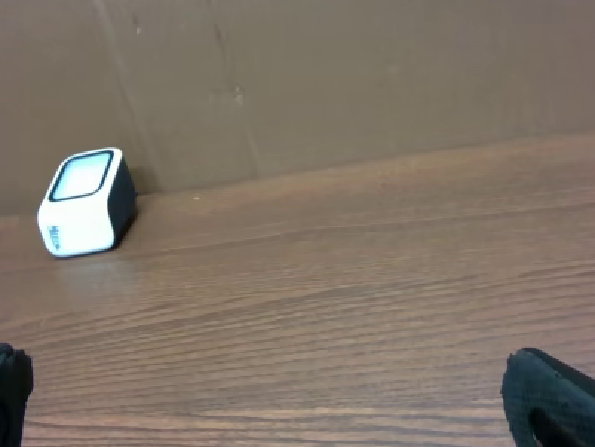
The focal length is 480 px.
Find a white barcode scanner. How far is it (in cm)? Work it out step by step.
Pixel: (88, 208)
Endpoints: (37, 212), (135, 193)
Size in the image = √((135 − 37)² + (212 − 193)²) = 100 px
Physical size ≈ 11.8 cm
Distance = focal length × physical size ÷ size in the image = 480 × 11.8 ÷ 100 = 56.6 cm
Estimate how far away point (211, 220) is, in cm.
57.8
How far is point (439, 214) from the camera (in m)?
0.472
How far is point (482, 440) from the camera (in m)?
0.262
